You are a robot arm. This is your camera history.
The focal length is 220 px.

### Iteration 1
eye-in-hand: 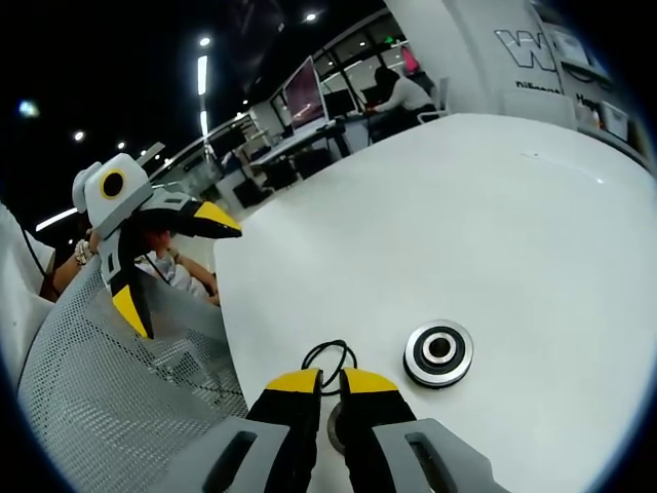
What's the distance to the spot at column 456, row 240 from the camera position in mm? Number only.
188
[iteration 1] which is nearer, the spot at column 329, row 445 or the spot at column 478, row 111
spot at column 329, row 445
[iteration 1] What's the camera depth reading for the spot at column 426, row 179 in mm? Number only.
304

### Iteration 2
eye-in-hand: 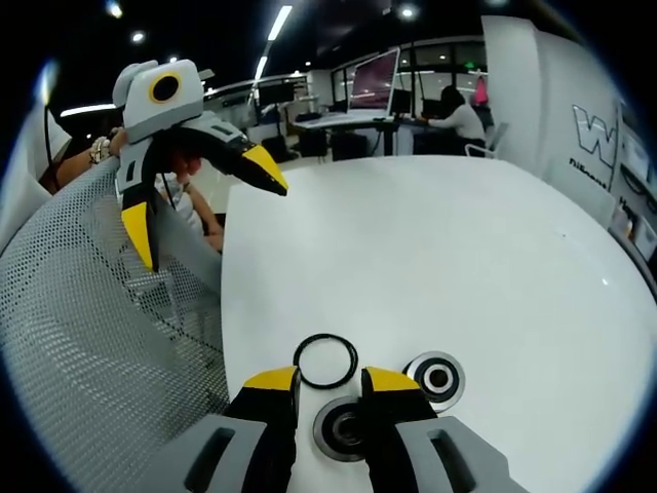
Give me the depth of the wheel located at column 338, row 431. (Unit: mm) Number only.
91
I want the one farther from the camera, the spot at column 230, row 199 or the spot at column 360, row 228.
spot at column 230, row 199
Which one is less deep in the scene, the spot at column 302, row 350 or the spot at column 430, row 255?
spot at column 302, row 350
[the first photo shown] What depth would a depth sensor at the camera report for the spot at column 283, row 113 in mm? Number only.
4208
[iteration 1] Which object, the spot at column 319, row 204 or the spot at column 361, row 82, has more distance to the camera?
spot at column 361, row 82
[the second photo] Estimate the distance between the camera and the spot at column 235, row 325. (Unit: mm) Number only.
170
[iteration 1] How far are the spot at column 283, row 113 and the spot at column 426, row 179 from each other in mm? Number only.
5335
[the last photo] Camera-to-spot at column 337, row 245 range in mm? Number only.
246
